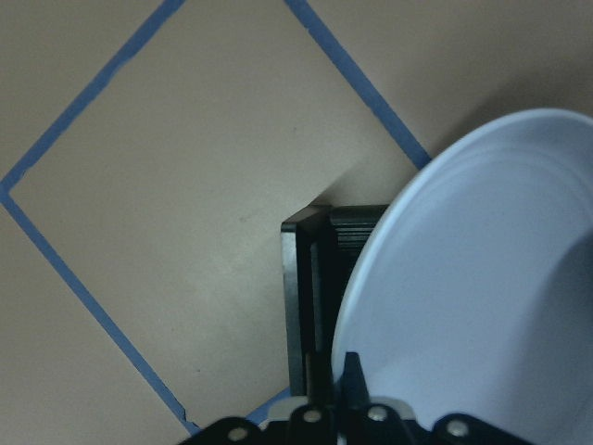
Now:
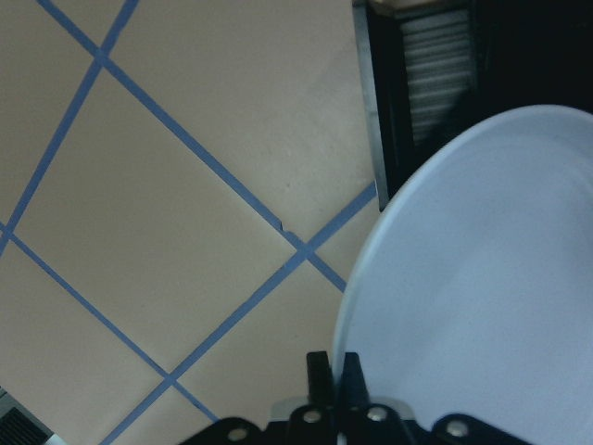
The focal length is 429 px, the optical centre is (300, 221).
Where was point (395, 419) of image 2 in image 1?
on the gripper
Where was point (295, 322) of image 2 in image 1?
out of view
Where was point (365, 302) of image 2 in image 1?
moved
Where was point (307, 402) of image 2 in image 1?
on the gripper
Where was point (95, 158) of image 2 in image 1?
[12, 309]
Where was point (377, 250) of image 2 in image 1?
moved
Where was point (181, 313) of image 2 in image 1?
out of view
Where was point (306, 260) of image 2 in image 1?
out of view
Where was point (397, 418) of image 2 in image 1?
on the gripper
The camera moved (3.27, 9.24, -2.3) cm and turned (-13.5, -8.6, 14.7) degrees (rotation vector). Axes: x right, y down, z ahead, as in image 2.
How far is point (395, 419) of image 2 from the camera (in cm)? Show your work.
In image 1: it moves with the camera, so can't triangulate
Depth by eye ≈ 11.1 cm
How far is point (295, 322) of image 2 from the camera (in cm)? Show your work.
In image 1: out of view, so can't triangulate
Depth by eye ≈ 42.1 cm
